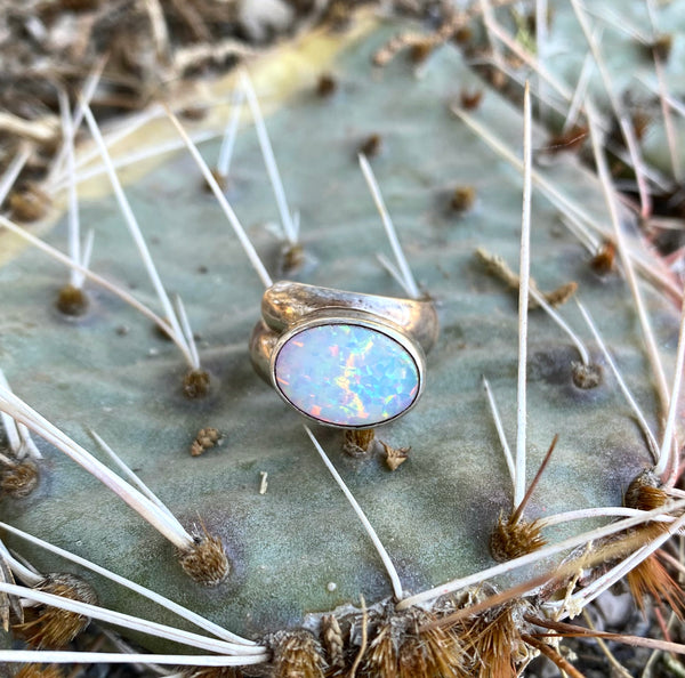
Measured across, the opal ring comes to 21 mm.
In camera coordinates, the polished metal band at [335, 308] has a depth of 116 mm.
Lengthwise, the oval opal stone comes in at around 17 mm.
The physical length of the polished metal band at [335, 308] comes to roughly 22 mm.
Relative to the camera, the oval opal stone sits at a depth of 118 mm.
